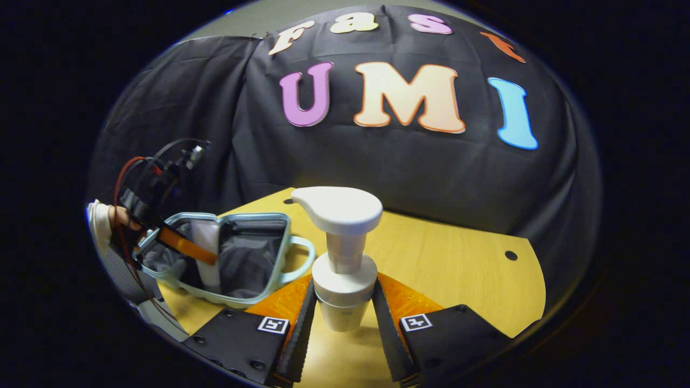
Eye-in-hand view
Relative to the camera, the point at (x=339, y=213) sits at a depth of 7.9 cm.
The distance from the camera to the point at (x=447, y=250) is 40.1 cm.
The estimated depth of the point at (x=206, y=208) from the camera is 76.1 cm.
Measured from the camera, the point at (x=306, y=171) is 72.5 cm away.
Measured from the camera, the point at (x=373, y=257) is 40.2 cm away.
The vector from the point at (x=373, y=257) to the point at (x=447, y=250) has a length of 21.4 cm.
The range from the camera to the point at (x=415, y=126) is 46.4 cm.
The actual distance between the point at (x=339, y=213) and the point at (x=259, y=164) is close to 94.4 cm.
